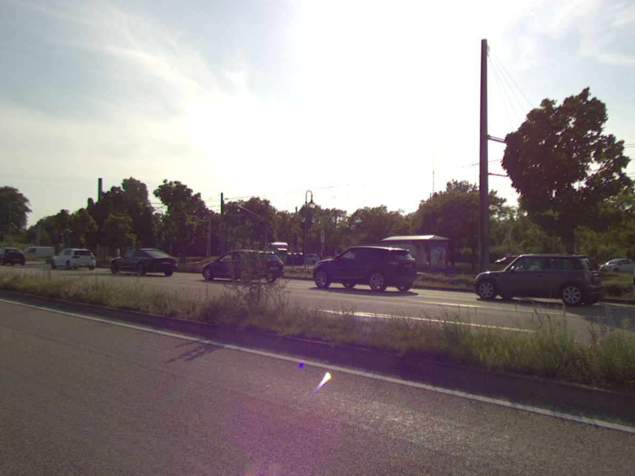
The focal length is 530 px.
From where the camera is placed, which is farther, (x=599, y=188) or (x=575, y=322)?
(x=599, y=188)

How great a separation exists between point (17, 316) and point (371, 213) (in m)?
67.7

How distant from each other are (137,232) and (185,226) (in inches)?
609

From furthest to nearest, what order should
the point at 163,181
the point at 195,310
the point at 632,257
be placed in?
the point at 632,257 → the point at 163,181 → the point at 195,310

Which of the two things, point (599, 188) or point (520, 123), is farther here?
point (520, 123)

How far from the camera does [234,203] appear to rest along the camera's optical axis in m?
75.0

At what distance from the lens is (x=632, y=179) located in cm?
1765

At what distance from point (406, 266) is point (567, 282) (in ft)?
18.9

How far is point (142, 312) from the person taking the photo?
10.2m

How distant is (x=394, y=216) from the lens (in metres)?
75.8

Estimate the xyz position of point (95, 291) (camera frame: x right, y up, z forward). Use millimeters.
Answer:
(-5062, -1172, 12354)

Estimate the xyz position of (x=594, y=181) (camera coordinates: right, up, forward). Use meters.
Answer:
(10.05, 1.99, 19.18)

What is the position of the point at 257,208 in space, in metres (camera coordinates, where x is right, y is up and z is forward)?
(-8.09, 3.93, 72.40)

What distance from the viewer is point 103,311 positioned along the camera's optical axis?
1095 centimetres

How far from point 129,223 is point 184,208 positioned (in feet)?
34.9

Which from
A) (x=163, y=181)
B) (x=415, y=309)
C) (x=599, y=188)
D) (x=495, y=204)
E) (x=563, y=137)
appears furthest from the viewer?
(x=495, y=204)

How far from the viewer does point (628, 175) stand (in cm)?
1779

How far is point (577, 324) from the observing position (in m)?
9.81

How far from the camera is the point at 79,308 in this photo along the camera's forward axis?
38.5 feet

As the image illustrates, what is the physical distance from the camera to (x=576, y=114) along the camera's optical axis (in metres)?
18.1

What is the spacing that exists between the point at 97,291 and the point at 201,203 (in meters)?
29.1

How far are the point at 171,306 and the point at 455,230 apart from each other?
146 feet

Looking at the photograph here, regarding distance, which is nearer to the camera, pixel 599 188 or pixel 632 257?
pixel 599 188
